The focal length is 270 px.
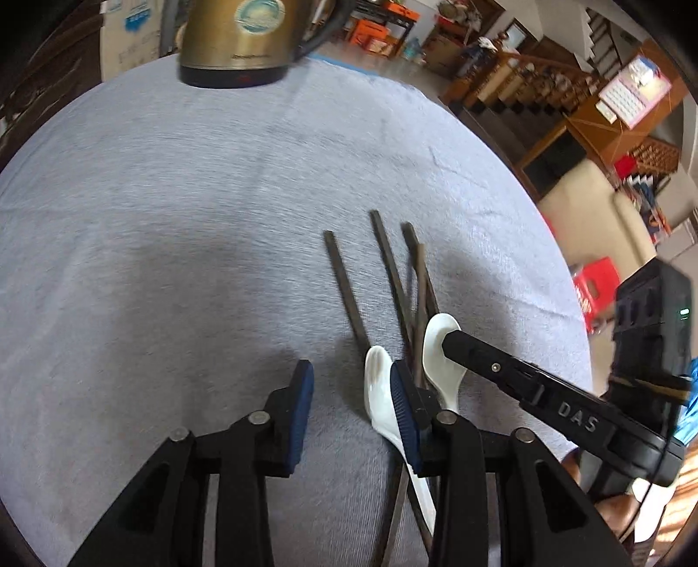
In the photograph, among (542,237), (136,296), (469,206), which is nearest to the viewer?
(136,296)

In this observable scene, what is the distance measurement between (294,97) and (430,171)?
181 mm

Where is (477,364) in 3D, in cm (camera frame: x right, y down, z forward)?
(6.5, 3.3, 12.2)

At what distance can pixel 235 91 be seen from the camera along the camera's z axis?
0.704 ft

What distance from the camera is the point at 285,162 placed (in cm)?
19.2

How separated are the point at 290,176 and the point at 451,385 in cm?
18.8

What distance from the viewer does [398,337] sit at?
168mm

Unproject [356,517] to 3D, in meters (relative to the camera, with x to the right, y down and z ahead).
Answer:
(0.004, 0.123, 0.115)

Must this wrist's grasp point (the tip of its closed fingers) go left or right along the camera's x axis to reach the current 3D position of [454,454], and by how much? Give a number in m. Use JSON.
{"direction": "right", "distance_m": 0.029}

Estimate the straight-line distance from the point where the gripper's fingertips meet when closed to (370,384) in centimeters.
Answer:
1.9

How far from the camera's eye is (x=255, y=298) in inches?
5.69

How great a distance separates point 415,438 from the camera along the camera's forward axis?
7.2 cm

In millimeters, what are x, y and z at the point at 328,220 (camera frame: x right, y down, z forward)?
(-14, -56, 184)

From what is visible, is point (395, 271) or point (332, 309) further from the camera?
point (395, 271)

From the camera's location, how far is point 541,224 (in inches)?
13.96

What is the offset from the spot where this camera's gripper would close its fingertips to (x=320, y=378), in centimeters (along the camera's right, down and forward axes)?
(-1.5, 0.8, 1.0)

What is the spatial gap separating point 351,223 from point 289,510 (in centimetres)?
19.0

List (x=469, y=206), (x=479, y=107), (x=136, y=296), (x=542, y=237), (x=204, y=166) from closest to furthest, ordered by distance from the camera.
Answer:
(x=136, y=296) → (x=204, y=166) → (x=469, y=206) → (x=542, y=237) → (x=479, y=107)

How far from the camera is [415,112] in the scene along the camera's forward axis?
1.092 ft

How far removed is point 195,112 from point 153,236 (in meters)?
0.155

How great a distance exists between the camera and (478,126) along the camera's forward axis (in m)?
2.001

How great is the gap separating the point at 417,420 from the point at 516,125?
3.184m

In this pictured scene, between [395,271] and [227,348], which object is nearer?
[227,348]

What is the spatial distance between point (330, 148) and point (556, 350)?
0.327 meters

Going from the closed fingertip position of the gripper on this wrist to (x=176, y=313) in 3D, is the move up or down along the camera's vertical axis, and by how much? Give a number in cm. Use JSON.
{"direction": "up", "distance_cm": 2.7}

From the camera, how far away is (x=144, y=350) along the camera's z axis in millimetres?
110
